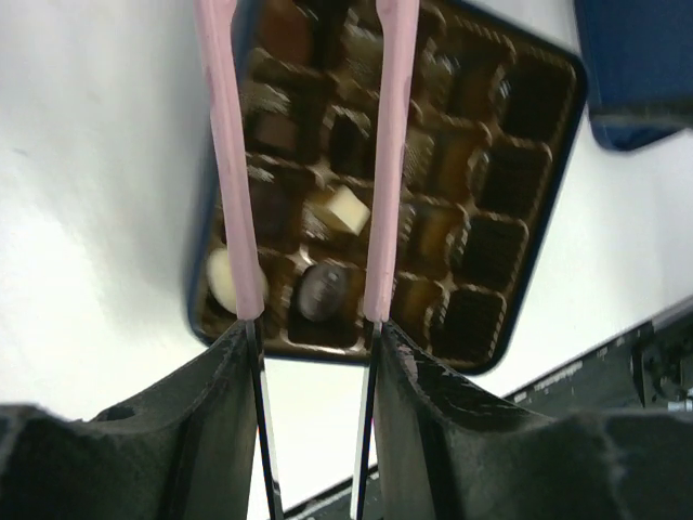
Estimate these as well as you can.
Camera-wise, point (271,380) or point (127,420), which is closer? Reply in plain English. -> That's point (127,420).
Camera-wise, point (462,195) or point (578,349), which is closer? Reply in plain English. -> That's point (462,195).
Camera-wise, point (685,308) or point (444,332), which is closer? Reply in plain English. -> That's point (444,332).
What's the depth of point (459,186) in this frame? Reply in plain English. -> Looks like 25.4 centimeters.
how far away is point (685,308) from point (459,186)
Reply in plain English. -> Somewhere around 29.9 centimeters.
